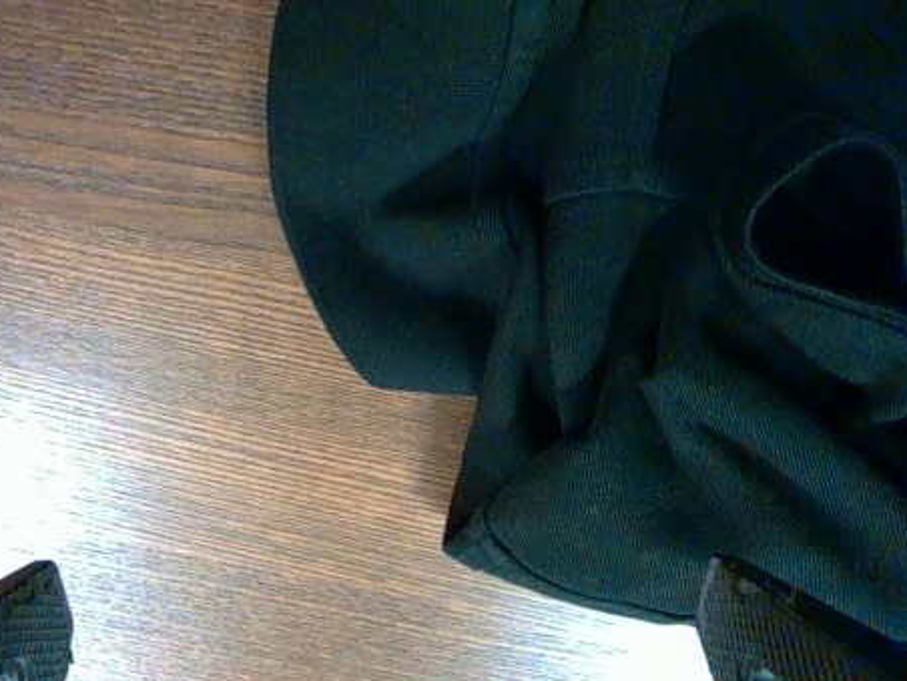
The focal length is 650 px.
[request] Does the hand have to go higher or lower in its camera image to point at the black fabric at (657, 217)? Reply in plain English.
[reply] It has to go up to point at the black fabric.
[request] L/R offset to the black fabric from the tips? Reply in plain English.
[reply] 64 millimetres right.
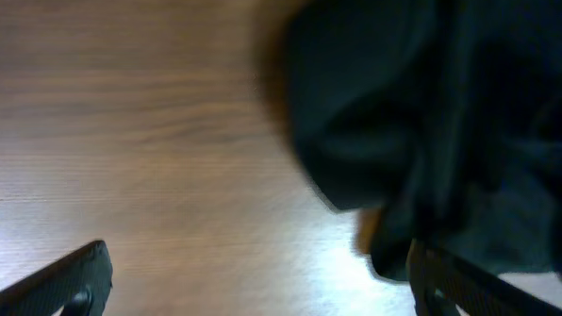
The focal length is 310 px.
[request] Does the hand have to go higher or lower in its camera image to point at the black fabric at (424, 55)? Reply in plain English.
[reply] It has to go up to point at the black fabric.
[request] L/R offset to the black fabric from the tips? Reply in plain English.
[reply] 86 millimetres right.
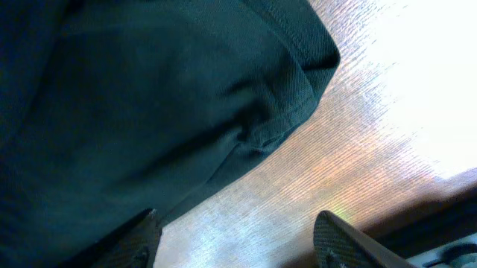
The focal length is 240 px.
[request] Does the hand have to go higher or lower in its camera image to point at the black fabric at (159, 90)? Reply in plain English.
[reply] It has to go up to point at the black fabric.
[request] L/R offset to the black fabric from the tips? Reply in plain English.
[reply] 54 millimetres left.
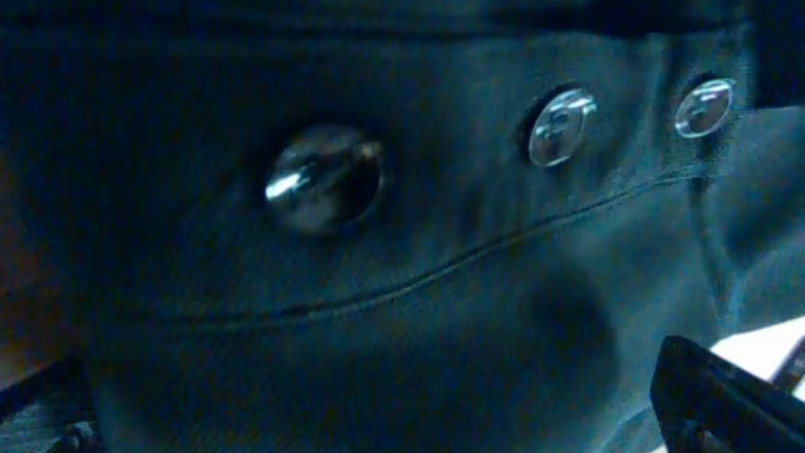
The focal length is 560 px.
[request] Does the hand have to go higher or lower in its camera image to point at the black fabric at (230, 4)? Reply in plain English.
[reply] It has to go up to point at the black fabric at (230, 4).
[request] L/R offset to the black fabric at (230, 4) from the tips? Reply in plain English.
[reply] 14 millimetres left.
